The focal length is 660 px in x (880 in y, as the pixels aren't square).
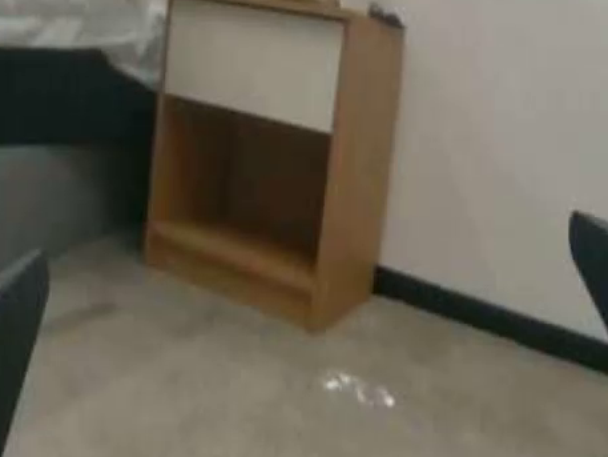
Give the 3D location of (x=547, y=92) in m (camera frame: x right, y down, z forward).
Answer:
(0.476, -0.202, 1.312)

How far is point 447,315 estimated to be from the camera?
4.682ft

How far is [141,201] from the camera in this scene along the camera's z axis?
158.7 cm

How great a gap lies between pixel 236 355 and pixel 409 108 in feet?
2.005

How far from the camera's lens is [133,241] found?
57.51 inches

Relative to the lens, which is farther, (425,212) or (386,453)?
(425,212)

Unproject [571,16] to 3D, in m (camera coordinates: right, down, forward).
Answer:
(0.513, -0.308, 1.281)

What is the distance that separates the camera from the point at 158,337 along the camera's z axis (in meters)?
1.057

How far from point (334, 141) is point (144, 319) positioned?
0.401m

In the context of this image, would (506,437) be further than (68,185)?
No

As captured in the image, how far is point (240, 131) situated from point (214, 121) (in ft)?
0.344

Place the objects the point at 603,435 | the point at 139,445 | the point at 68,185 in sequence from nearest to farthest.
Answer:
1. the point at 139,445
2. the point at 603,435
3. the point at 68,185

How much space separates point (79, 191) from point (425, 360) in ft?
2.371

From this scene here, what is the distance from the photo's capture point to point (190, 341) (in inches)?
42.20

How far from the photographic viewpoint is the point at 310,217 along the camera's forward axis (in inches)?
58.62

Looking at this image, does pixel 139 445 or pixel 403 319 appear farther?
pixel 403 319

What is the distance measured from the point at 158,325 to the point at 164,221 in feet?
0.988

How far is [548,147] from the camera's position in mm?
1321

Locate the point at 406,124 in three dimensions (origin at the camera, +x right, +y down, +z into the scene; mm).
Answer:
(219, -171, 1435)

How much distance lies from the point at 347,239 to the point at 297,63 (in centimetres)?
28.3

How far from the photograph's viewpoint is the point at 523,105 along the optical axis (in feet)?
4.374

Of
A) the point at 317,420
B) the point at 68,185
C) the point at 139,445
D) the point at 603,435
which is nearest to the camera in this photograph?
the point at 139,445

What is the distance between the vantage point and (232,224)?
1.481m
